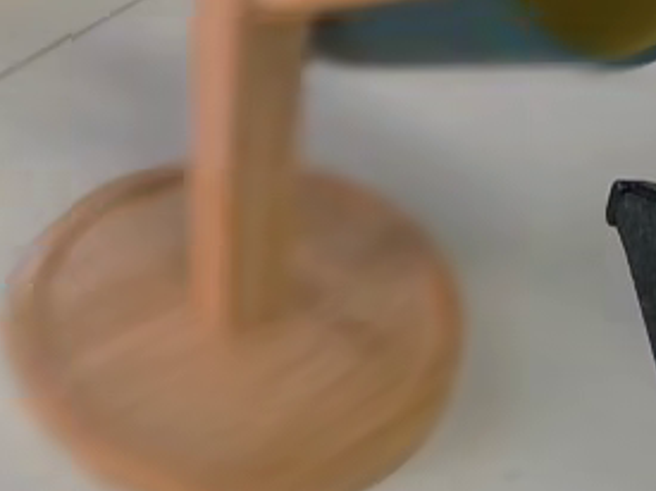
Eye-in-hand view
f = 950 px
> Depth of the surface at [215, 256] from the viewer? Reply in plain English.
It's about 23.9 cm away.
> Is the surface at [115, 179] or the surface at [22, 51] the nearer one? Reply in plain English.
The closer one is the surface at [115, 179].
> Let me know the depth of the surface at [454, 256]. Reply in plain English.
Around 30.2 cm.
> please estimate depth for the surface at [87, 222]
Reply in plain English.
27.9 cm.
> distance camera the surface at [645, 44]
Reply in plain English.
It's about 18.0 cm away.
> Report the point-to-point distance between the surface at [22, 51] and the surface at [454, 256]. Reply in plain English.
That's roughly 19.6 cm.
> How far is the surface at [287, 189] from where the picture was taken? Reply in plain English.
Approximately 23.2 cm.
